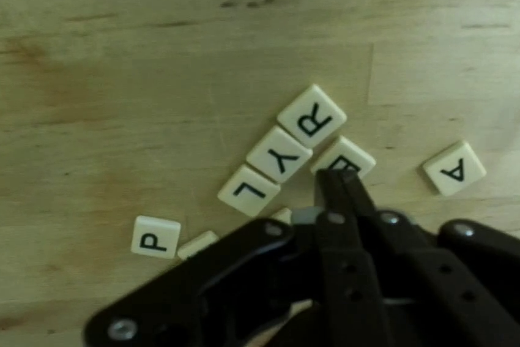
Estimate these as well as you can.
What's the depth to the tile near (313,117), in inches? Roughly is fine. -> Approx. 6 in
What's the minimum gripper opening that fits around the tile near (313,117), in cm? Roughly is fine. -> Approx. 2 cm
